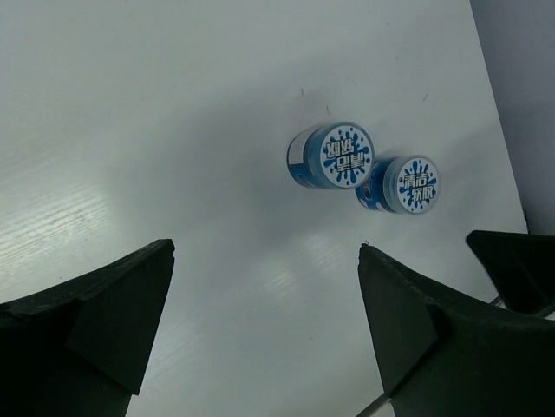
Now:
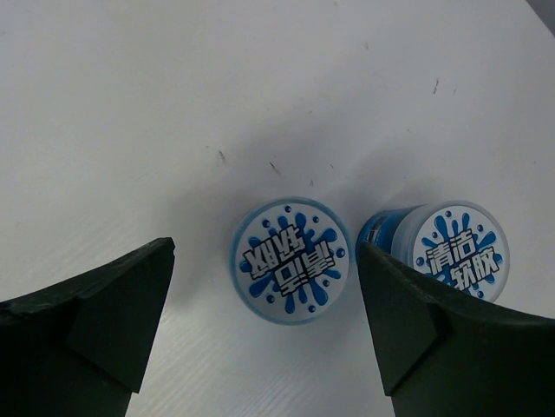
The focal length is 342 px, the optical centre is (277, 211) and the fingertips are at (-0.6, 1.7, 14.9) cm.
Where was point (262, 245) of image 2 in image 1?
[335, 142]
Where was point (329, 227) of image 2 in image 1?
[367, 146]
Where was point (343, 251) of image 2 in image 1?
[369, 160]
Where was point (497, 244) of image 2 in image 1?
[435, 185]
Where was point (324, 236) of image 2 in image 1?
[363, 149]
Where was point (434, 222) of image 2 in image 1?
[412, 163]
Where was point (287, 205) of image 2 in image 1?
[351, 127]
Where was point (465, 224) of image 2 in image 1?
[425, 169]
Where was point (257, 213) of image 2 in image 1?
[337, 125]
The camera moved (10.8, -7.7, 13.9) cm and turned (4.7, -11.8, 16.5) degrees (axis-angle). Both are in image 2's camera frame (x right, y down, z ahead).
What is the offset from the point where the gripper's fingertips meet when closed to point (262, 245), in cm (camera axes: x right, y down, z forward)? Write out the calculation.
Match in image 1: (335, 142)
Lens distortion: small
Corrected for the turn = (335, 142) rotated by (-4.7, 11.8, -16.5) degrees = (389, 143)
Disparity in x = 389 - 262 = 127 px
Pixels from centre = 389 - 277 = 112 px
Depth = (focal length * move right - pixels from centre * move ahead) / disparity = (342 * 10.8 - 112 * 13.9) / 127 = (3693.6 - 1556.8) / 127 = 2136.8 / 127 = 16.8 cm
Right of the camera = (x - centre x) * depth / focal length = (262 - 277) * 16.8 / 342 = -0.7 cm
Down from the camera = (y - centre y) * depth / focal length = (245 - 211) * 16.8 / 342 = 1.7 cm
Offset = (right, down, depth) - fingertips = (-0.7, 1.7, 16.8) - (-0.6, 1.7, 14.9) = (-0.1, 0.0, 1.9) cm
Between the fingers? maybe
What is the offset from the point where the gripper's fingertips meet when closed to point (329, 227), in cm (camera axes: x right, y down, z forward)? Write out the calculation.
Match in image 1: (367, 146)
Lens distortion: small
Corrected for the turn = (367, 146) rotated by (-4.7, 11.8, -16.5) degrees = (424, 136)
Disparity in x = 424 - 329 = 95 px
Pixels from centre = 424 - 277 = 147 px
Depth = (focal length * move right - pixels from centre * move ahead) / disparity = (342 * 10.8 - 147 * 13.9) / 95 = (3693.6 - 2043.3) / 95 = 1650.3 / 95 = 17.4 cm
Right of the camera = (x - centre x) * depth / focal length = (329 - 277) * 17.4 / 342 = 2.6 cm
Down from the camera = (y - centre y) * depth / focal length = (227 - 211) * 17.4 / 342 = 0.8 cm
Offset = (right, down, depth) - fingertips = (2.6, 0.8, 17.4) - (-0.6, 1.7, 14.9) = (3.2, -0.9, 2.5) cm
Between the fingers? no
